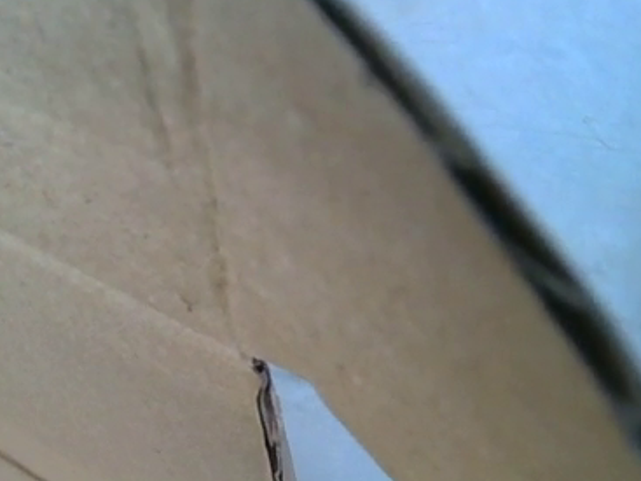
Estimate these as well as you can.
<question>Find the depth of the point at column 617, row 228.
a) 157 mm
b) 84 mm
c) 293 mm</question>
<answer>c</answer>
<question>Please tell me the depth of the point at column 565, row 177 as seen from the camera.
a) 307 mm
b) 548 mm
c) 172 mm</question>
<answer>a</answer>
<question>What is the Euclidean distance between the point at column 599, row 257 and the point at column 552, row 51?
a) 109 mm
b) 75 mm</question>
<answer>a</answer>
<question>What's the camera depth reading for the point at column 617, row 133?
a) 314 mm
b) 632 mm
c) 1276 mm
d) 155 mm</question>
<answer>a</answer>
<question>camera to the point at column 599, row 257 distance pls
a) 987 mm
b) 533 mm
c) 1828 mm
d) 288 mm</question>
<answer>d</answer>
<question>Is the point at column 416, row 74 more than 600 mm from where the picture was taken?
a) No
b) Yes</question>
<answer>a</answer>
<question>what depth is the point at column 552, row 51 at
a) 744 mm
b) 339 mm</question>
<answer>b</answer>
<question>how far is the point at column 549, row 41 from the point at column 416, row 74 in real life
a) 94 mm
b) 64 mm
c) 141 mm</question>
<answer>b</answer>
